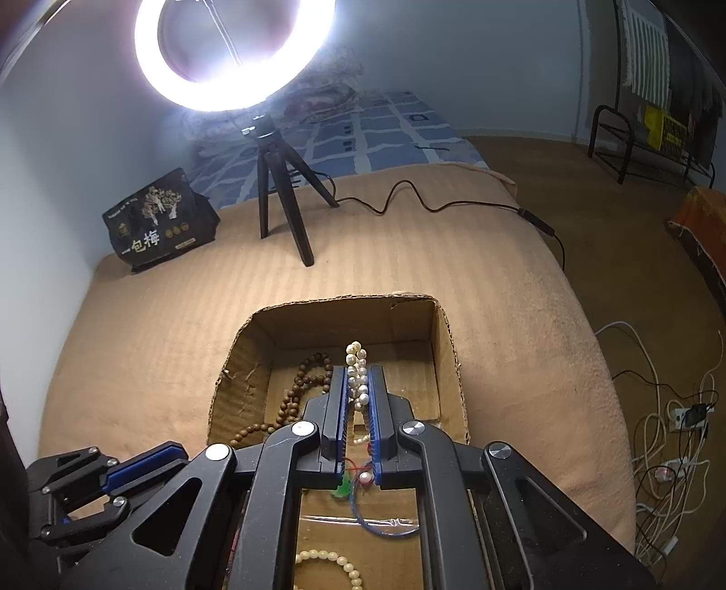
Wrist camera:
Which lies at a shorter distance from the camera: the spot at (141, 458) or the spot at (500, 164)?

The spot at (141, 458) is in front.

Estimate the distance that separates the spot at (414, 212) and the spot at (147, 202).

467mm or so.

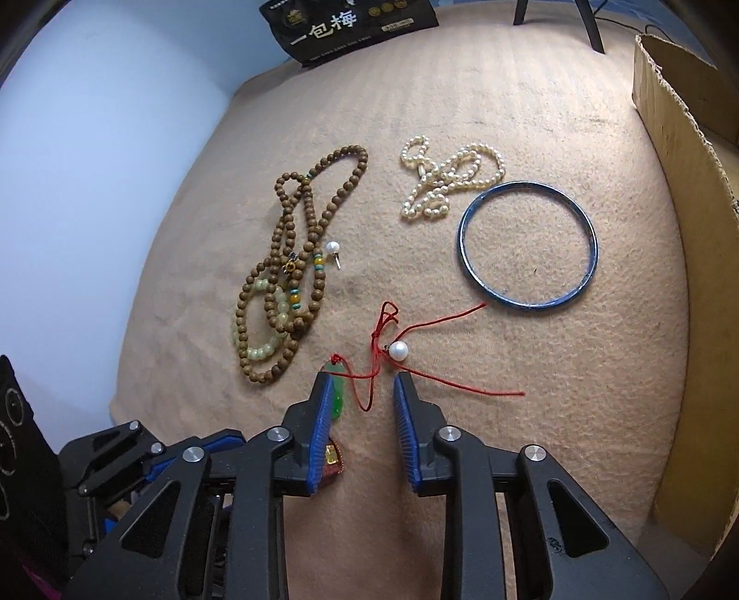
Which lies at a shorter distance from the camera: the spot at (427, 429) or the spot at (255, 420)?

The spot at (427, 429) is in front.

Estimate the distance that separates the spot at (255, 420) and the spot at (213, 486).

108mm or so.

